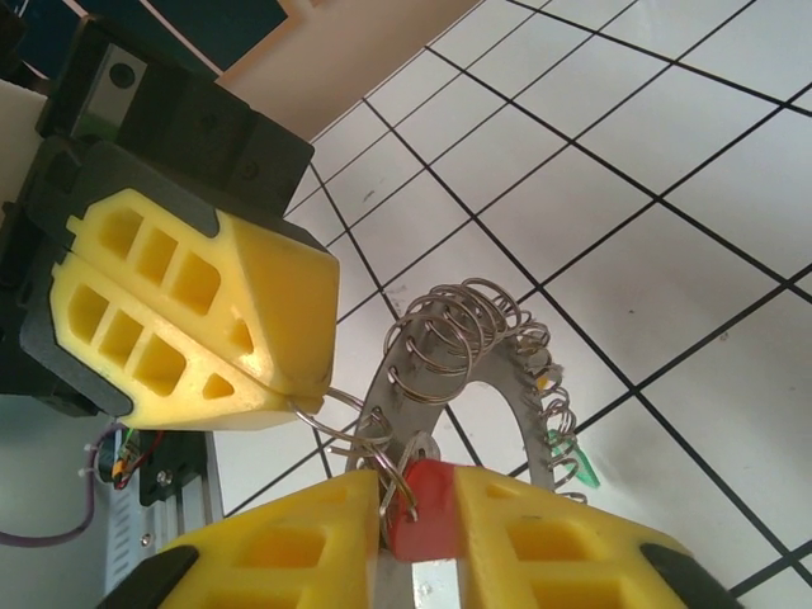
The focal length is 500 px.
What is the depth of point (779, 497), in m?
0.228
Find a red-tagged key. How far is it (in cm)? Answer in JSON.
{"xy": [429, 510], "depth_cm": 10.7}
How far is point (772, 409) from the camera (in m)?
0.246
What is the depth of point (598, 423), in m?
0.285
